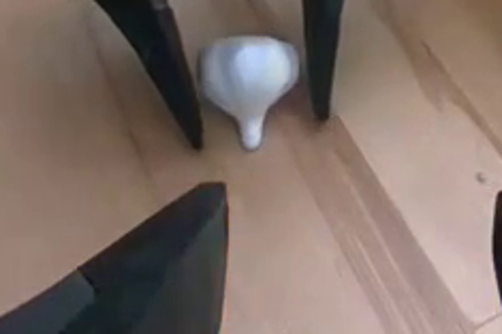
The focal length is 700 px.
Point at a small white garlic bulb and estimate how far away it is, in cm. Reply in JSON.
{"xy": [248, 80], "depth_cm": 23.5}
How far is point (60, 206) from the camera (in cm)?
24.7
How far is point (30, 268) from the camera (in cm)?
23.5
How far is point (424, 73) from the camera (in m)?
0.273
